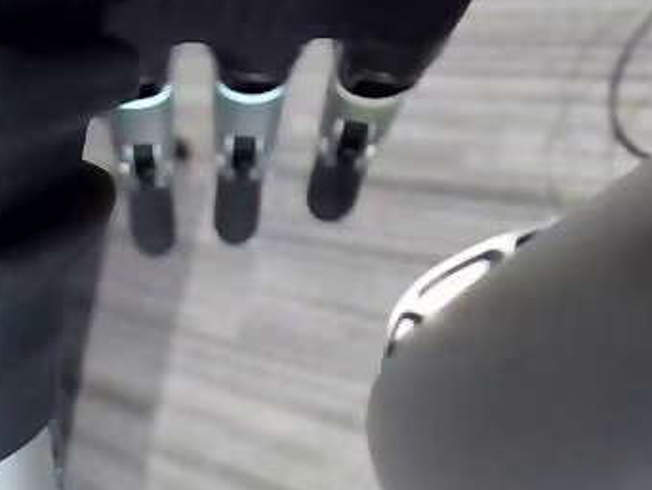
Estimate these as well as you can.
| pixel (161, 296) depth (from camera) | 29.3 inches |
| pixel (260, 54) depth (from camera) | 3.6 inches |
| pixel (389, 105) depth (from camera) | 5.7 inches |
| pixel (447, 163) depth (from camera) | 25.2 inches |
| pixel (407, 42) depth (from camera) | 3.8 inches |
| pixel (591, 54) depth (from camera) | 23.9 inches |
